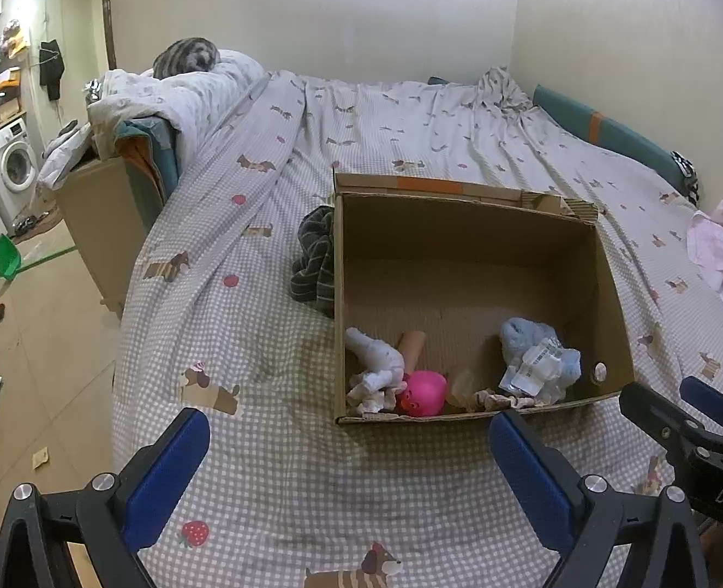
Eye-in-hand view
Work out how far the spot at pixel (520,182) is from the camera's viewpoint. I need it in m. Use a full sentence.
The distance from the camera to the spot at pixel (520,182) comes out to 0.703 m.
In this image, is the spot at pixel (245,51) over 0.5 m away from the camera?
yes
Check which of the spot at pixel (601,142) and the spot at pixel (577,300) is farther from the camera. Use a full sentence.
Of the spot at pixel (601,142) and the spot at pixel (577,300), the one with the larger depth is the spot at pixel (601,142).
